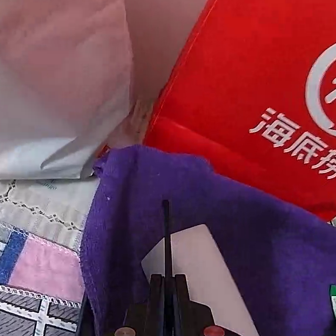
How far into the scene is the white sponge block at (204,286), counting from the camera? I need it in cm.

11.9 centimetres.

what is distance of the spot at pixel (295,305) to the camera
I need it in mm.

197 millimetres.

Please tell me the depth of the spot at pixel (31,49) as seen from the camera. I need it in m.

0.087 metres.

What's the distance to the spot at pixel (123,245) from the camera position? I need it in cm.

15.9 centimetres.

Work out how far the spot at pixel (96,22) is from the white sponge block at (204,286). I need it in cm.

14.4 centimetres.

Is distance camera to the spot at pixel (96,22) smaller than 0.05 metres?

No.

